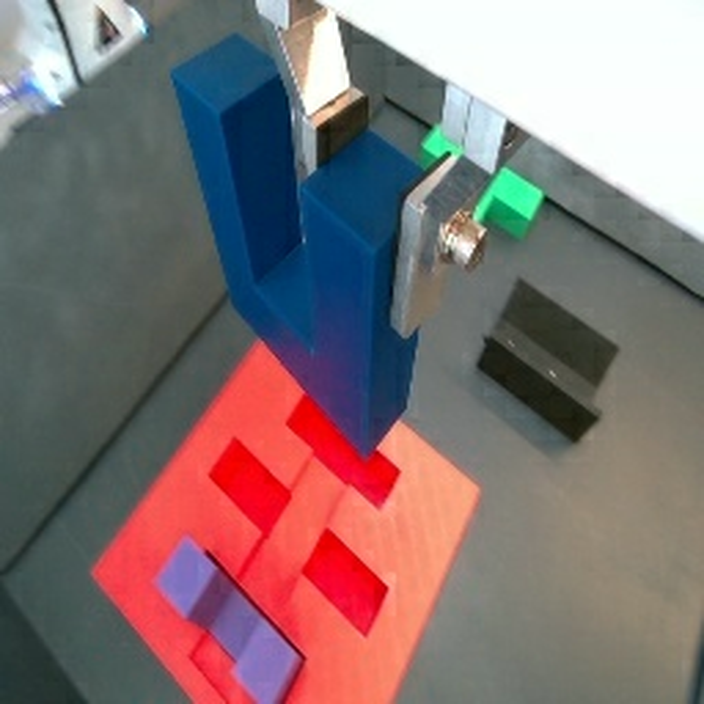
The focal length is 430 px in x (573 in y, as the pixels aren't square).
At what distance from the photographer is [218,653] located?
33.0cm

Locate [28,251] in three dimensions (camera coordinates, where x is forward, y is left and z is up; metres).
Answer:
(0.382, 0.282, 0.070)

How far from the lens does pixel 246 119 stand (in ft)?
0.516

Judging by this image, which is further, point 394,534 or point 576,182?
point 576,182

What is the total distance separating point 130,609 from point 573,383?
1.496ft

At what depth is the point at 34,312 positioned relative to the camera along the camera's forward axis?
0.386 meters

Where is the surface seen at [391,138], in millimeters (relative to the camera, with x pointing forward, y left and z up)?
(628, -70, 237)

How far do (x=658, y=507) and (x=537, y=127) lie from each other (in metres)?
0.474

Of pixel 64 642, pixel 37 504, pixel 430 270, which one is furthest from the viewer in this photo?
pixel 37 504

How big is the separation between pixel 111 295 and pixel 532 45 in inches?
17.46

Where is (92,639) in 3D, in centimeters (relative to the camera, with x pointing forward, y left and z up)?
(36.8, 21.7, -18.4)

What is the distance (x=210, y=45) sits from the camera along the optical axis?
473mm

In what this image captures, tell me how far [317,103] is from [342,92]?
0.40 inches

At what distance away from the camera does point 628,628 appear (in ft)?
1.255

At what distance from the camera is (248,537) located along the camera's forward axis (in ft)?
1.157

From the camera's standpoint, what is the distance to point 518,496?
16.81 inches

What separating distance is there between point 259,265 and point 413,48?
12.7 cm

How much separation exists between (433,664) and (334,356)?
0.957 ft

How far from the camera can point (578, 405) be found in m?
0.418

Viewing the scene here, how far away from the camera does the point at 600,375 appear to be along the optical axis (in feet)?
1.525

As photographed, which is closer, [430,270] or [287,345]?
[430,270]

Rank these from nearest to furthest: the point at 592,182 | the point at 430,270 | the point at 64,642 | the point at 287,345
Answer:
the point at 430,270 < the point at 287,345 < the point at 64,642 < the point at 592,182

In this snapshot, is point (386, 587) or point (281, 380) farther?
point (281, 380)
